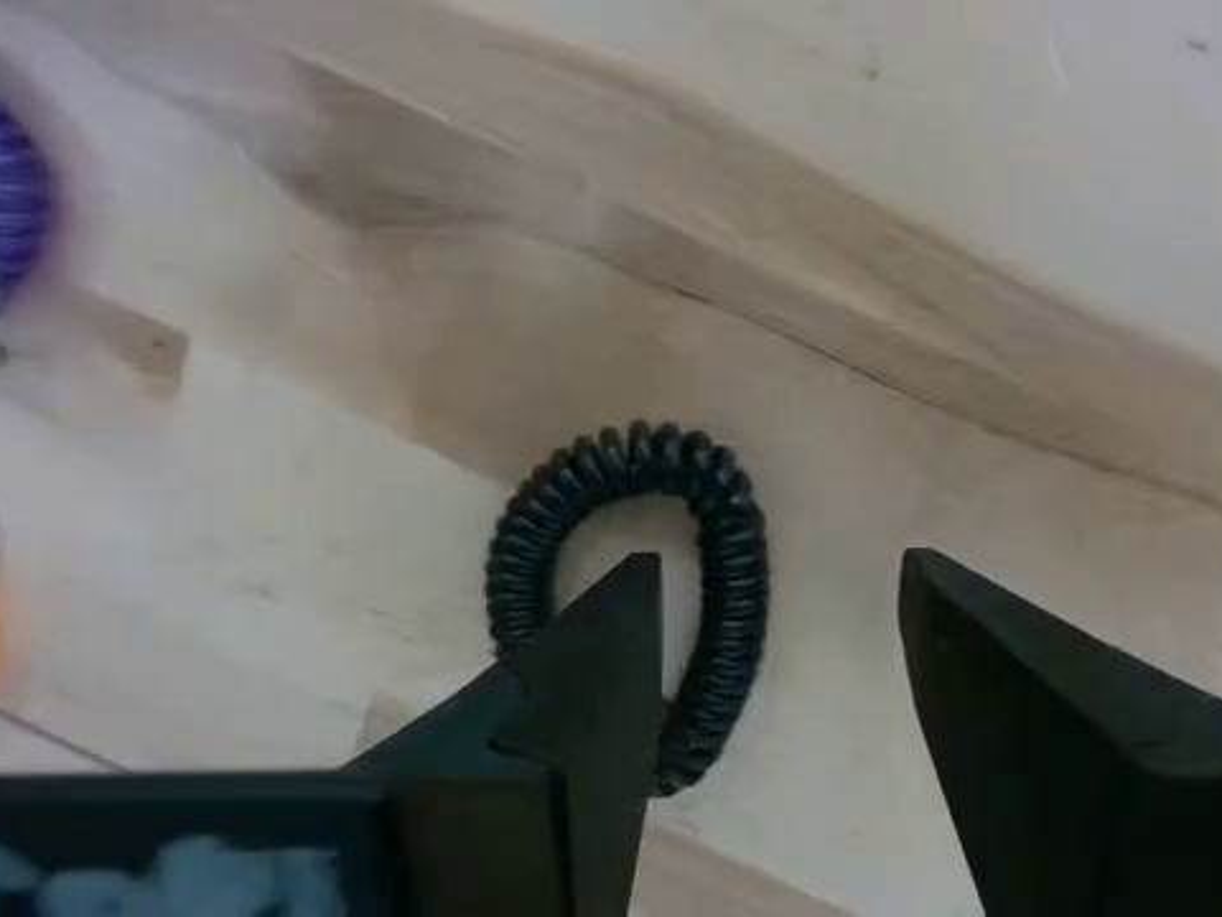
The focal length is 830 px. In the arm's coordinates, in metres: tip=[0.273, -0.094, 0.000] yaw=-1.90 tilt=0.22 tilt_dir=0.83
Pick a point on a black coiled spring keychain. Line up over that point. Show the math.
Black coiled spring keychain: pixel (731, 587)
Spot straight below the gripper: (808, 561)
Gap right in the picture ≈ -0.010 m
Gap up in the picture ≈ -0.004 m
Picture right, in the arm's axes = (cos(yaw), sin(yaw)) = (cos(-1.90), sin(-1.90)) = (-0.323, -0.946)
Picture up, in the arm's axes = (-sin(yaw), cos(yaw)) = (0.946, -0.323)
Move = gap right × picture right + gap up × picture up = -0.010 × (-0.323, -0.946) + (-0.004) × (0.946, -0.323) = (-0.001, 0.011) m
Goal = tip + move = (0.273, -0.094) + (-0.001, 0.011) = (0.272, -0.083) m
Length of the move = √((-0.001)² + 0.011²) = 0.011 m
Lined up already (within 0.02 m)? 0.011 < 0.02, so yes
